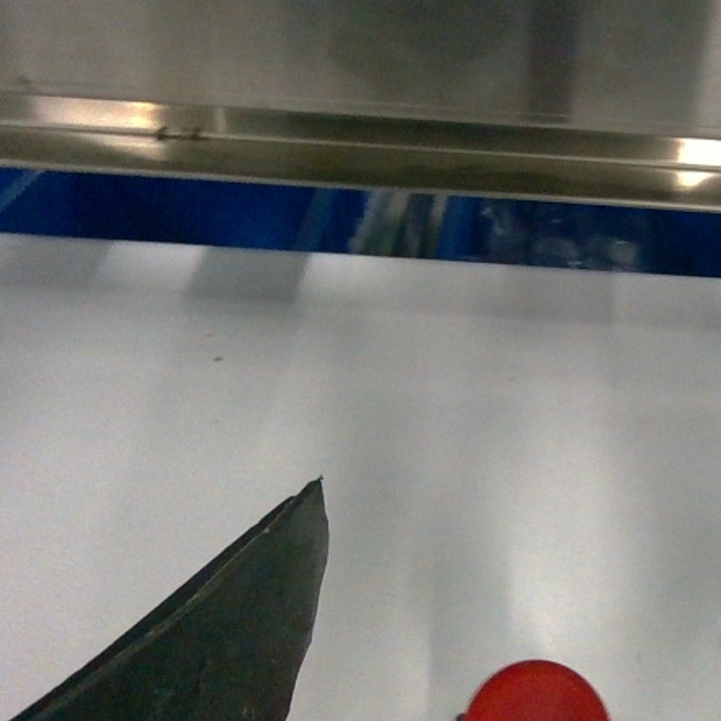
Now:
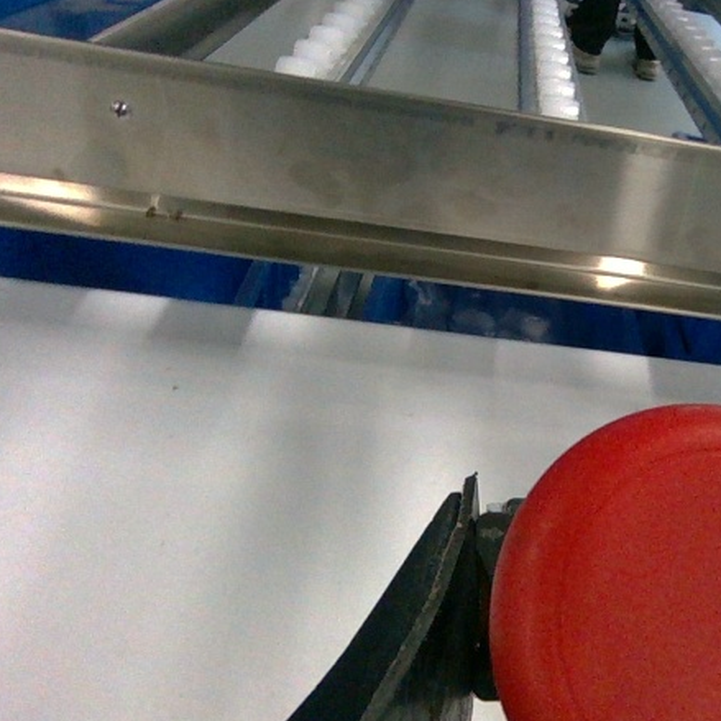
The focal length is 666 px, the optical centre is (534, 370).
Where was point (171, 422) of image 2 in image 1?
[216, 404]
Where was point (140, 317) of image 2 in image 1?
[174, 272]
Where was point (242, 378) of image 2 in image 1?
[298, 342]
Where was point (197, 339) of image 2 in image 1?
[242, 295]
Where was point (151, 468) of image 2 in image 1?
[195, 464]
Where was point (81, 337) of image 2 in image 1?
[106, 302]
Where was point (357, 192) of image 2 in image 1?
[424, 74]
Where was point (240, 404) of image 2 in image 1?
[298, 376]
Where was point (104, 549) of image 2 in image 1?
[143, 573]
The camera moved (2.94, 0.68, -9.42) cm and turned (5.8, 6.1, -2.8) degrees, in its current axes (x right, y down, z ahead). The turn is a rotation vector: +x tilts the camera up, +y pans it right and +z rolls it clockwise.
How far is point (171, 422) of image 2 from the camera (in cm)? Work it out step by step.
Same point in image 1: (216, 404)
Lens distortion: small
Without the rotation = (216, 404) rotated by (-5.8, -6.1, 2.8) degrees = (117, 458)
Parallax in x = 117 - 171 = -54 px
Pixels from centre = 117 - 534 = -417 px
Depth = (focal length * move right - pixels from centre * move ahead) / parallax = (666 * 2.94 - (-417) * (-9.42)) / (-54) = (1958.04 - 3928.14) / (-54) = -1970.1 / (-54) = 36.5 cm
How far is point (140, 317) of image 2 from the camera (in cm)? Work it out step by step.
Same point in image 1: (174, 272)
Lens distortion: small
Without the rotation = (174, 272) rotated by (-5.8, -6.1, 2.8) degrees = (85, 316)
Parallax in x = 85 - 140 = -55 px
Pixels from centre = 85 - 534 = -449 px
Depth = (focal length * move right - pixels from centre * move ahead) / parallax = (666 * 2.94 - (-449) * (-9.42)) / (-55) = (1958.04 - 4229.58) / (-55) = -2271.54 / (-55) = 41.3 cm
